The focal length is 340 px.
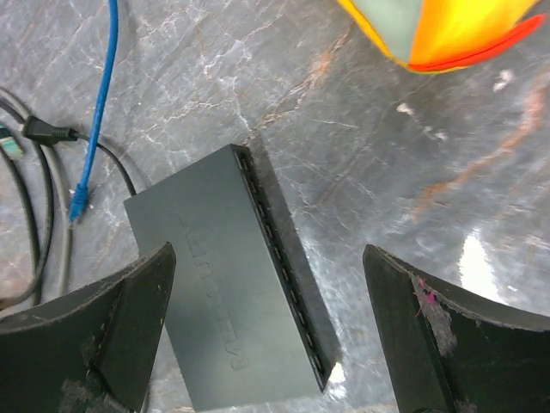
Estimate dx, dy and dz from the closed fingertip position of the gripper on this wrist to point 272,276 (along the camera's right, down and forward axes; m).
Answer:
(0.001, 0.020, 0.051)

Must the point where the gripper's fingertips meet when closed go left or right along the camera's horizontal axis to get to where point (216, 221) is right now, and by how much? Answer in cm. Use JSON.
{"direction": "left", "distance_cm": 3.4}

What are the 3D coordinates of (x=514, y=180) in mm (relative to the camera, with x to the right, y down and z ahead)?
(122, -14, 169)

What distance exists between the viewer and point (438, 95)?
18.0 centimetres

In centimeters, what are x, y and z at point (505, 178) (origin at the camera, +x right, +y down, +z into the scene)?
(11.9, -1.5, 17.0)

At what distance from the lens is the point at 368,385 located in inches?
8.10

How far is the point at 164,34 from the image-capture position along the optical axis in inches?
9.88

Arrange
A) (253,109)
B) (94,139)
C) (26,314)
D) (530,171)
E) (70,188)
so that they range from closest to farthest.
1. (26,314)
2. (530,171)
3. (253,109)
4. (94,139)
5. (70,188)

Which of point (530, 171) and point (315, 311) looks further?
point (315, 311)

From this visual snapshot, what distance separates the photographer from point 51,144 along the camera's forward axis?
0.297 m

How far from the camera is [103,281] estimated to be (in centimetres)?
10.3

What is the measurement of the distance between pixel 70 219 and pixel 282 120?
8.33 inches

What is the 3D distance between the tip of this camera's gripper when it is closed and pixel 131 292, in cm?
6.2

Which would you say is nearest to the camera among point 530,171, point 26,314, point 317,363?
point 26,314

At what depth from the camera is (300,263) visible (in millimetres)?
219

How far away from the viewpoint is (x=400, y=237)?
193 mm

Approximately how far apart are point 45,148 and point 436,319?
1.121 ft

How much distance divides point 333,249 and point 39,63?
1.049 feet

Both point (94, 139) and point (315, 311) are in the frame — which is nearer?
point (315, 311)

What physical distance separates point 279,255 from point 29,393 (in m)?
0.159

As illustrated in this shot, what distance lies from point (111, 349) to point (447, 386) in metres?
0.087

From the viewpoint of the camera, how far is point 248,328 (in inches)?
8.24

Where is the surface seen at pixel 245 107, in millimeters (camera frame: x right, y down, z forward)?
(-19, -67, 228)

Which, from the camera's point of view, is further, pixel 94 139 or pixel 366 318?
pixel 94 139

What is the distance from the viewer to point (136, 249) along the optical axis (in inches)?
10.91

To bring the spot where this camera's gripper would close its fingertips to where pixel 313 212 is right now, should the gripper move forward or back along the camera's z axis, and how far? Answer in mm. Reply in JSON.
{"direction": "forward", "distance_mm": 64}

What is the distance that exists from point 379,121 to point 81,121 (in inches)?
9.96
